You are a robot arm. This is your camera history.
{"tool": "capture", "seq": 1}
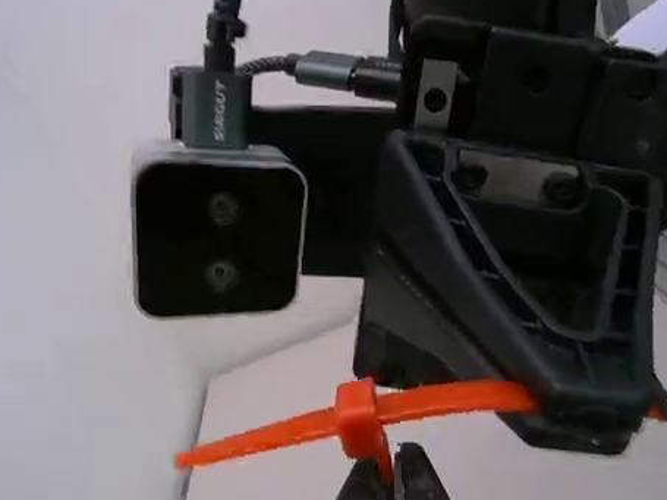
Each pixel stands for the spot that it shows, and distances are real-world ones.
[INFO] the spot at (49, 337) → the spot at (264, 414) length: 12 inches
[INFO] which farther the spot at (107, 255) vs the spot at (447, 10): the spot at (107, 255)
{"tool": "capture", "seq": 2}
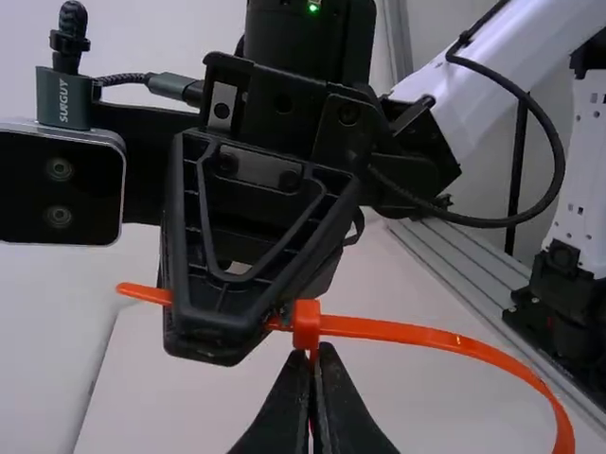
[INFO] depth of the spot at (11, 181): 5 inches
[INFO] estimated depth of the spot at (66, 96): 5 inches
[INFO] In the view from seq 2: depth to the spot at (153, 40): 27 inches
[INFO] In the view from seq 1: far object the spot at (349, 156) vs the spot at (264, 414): the spot at (264, 414)
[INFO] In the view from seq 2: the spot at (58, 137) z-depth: 5 inches
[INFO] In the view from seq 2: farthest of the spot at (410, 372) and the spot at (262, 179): the spot at (410, 372)
